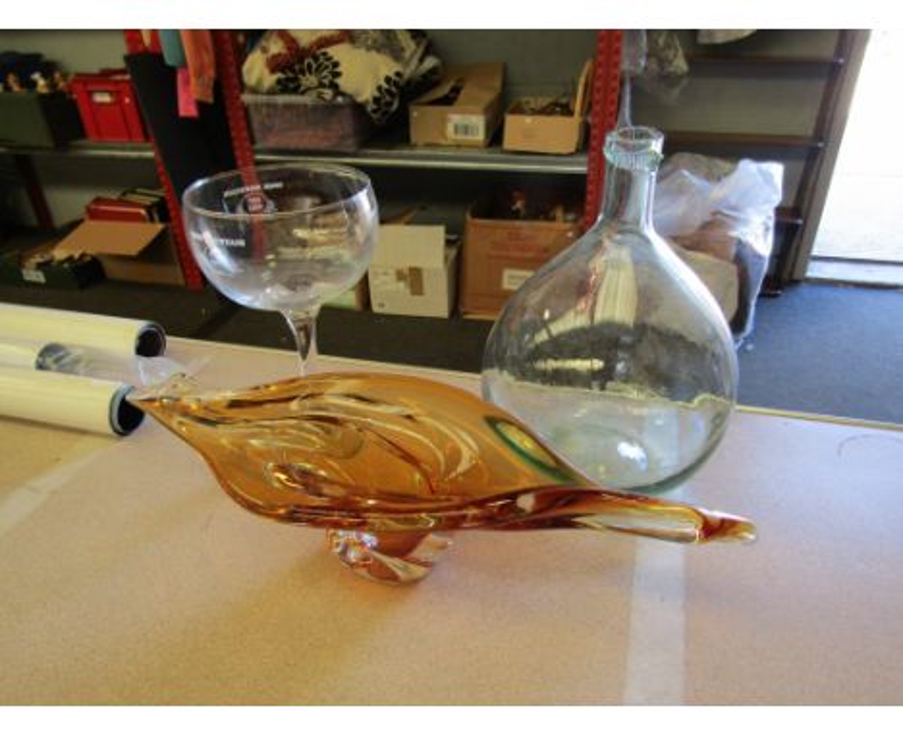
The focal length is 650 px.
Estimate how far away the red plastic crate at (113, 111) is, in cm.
165.3
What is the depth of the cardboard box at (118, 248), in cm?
183.8
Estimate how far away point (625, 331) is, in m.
0.451
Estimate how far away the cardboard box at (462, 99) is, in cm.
142.6
